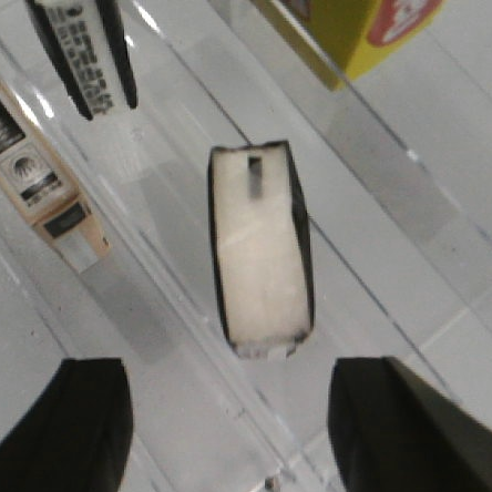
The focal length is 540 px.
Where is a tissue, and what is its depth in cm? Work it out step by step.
Position in the image: (259, 248)
Opposite edges: (251, 146), (271, 350)
Size in the image = sqrt((271 - 251)^2 + (350 - 146)^2) = 205 px
True size: about 5.6 cm
Depth = focal length * true size / size in the image = 540 * 5.6 / 205 = 14.8 cm
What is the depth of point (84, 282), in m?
0.293
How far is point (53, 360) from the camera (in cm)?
28.3
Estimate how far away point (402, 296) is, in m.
0.301
